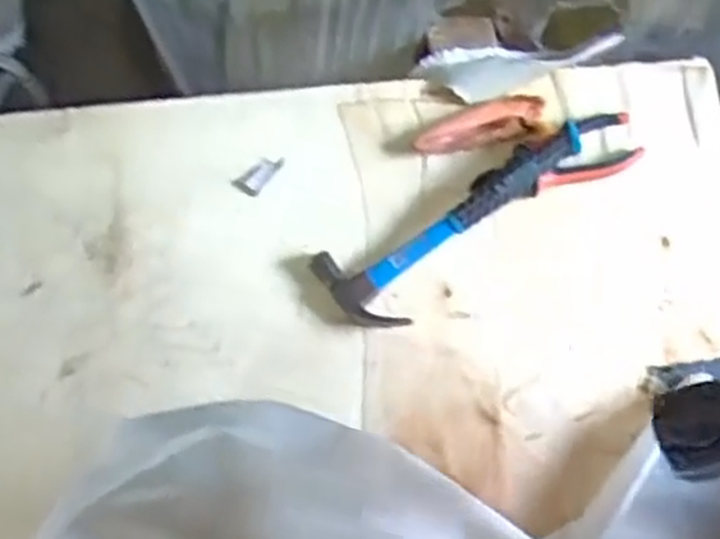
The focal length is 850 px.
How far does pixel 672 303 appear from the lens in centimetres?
76.0

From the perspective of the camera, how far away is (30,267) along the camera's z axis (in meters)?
0.825

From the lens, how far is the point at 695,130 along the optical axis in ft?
2.644

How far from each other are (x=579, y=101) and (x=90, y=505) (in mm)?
573

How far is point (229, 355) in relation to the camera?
78.3cm

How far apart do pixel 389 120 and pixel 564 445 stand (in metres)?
0.351

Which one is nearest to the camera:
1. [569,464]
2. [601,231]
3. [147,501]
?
[147,501]

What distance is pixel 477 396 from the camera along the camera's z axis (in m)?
0.740

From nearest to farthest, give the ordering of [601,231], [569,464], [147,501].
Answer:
[147,501], [569,464], [601,231]

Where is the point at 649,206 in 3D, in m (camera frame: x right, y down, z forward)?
(0.274, -0.060, 0.783)

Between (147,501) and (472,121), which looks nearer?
(147,501)

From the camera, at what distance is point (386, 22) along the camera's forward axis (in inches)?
34.56

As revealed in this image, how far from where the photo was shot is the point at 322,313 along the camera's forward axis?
0.779 metres

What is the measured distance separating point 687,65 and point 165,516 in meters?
0.658

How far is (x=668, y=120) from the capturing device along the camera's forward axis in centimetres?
81.3

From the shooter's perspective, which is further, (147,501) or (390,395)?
(390,395)

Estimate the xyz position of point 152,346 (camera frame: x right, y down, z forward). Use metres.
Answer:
(-0.183, 0.069, 0.785)

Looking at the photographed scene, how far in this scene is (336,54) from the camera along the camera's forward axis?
0.887 meters

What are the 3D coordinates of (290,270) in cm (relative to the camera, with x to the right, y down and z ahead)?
(-6.3, 0.1, 80.6)

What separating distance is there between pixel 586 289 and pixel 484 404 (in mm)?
146

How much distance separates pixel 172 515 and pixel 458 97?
514mm

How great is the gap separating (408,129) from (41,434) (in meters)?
0.434
